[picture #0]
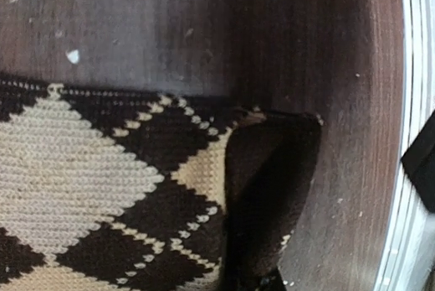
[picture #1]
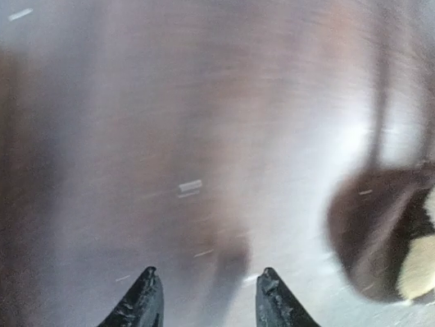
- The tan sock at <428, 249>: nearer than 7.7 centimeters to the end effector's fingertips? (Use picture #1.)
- Nope.
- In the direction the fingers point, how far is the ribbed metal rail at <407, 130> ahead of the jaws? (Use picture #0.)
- Approximately 11.7 centimeters.
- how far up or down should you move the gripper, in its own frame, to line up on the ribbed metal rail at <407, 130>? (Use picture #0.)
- You need 0.6 centimeters up.
